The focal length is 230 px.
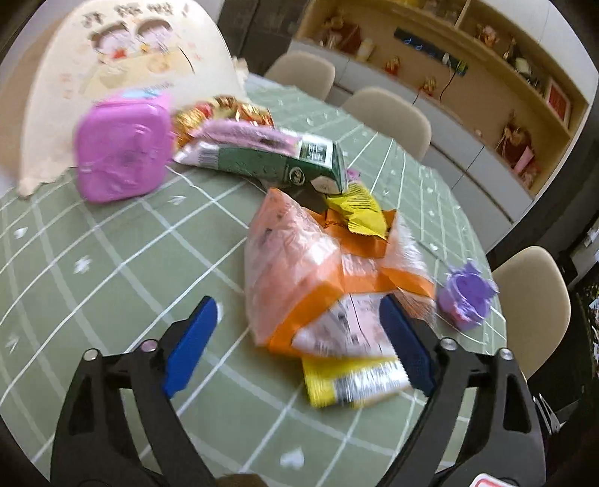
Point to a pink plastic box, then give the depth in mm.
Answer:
(120, 150), 123 mm

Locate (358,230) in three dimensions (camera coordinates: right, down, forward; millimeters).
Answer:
(45, -7, 167)

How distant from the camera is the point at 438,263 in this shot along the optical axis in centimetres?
26.2

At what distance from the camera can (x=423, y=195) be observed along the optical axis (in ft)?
1.282

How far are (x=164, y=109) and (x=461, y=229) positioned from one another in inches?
19.48

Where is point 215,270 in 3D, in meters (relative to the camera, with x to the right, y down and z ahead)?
(-0.058, 0.022, 0.155)

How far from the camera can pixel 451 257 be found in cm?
28.6

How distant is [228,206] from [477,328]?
1.065 ft

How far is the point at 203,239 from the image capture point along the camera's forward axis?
0.167 metres

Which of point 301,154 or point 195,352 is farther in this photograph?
point 301,154

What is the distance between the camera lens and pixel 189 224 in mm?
171

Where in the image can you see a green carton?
(284, 160)

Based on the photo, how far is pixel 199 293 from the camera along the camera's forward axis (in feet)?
0.459

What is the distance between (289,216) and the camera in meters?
0.146

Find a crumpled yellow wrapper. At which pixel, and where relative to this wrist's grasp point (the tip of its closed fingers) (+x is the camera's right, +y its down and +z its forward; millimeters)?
[360,214], offset (50, -54, 46)

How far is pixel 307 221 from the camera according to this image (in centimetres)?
14.8

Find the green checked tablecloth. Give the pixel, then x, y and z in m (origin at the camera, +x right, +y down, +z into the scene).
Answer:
(112, 270), at (-0.129, 0.022, 0.121)

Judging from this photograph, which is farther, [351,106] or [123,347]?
[351,106]

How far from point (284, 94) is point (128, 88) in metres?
0.419

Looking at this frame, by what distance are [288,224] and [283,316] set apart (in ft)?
0.186

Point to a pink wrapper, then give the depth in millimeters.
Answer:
(242, 134), 208 millimeters

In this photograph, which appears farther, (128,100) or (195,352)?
(128,100)
